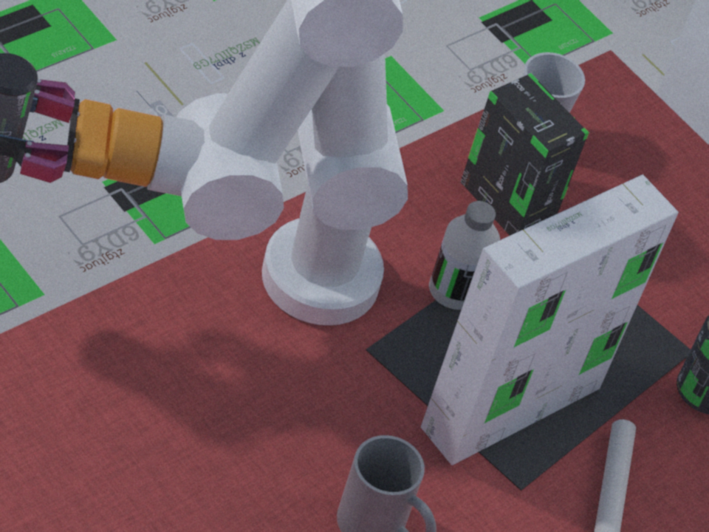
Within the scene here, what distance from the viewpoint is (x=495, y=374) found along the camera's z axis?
2.072 m

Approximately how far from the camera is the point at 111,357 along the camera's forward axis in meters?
2.189

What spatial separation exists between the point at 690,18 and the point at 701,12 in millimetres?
24

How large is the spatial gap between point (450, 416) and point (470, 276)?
0.611 ft

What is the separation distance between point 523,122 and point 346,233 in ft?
0.809

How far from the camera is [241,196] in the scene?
2034mm

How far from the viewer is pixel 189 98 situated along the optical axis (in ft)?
11.242

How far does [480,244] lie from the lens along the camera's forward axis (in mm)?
2237

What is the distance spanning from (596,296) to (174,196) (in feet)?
4.315

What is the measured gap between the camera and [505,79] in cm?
358.2

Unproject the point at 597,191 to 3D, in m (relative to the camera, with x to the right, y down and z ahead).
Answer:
(0.275, -0.085, 2.458)

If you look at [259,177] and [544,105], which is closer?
[259,177]

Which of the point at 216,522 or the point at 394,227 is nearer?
the point at 216,522

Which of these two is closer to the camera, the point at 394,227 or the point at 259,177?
the point at 259,177

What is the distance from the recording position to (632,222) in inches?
80.14

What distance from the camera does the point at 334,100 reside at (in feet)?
6.675

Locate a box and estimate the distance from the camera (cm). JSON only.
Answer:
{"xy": [546, 317], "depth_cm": 204.6}

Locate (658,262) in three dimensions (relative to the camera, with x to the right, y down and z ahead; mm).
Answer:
(338, -4, 2405)
